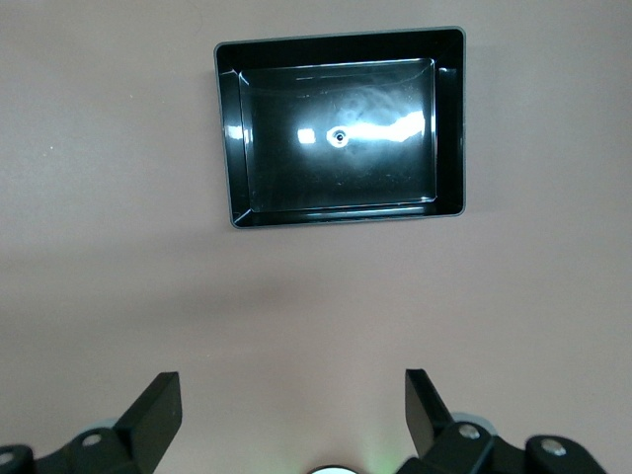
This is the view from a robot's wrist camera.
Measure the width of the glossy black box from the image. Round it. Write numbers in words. thirty-four centimetres
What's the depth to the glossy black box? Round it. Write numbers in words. fifty-six centimetres
